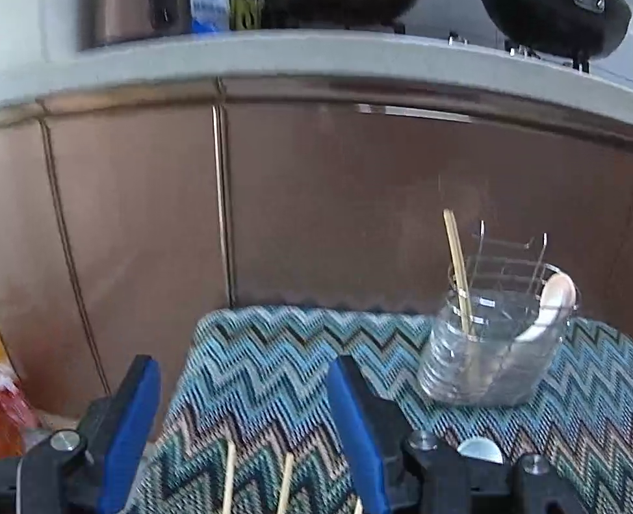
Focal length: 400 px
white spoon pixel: [553, 306]
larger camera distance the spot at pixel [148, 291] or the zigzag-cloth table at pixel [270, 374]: The spot at pixel [148, 291].
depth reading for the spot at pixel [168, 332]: 0.577 m.
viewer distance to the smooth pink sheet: Can't see any smooth pink sheet.
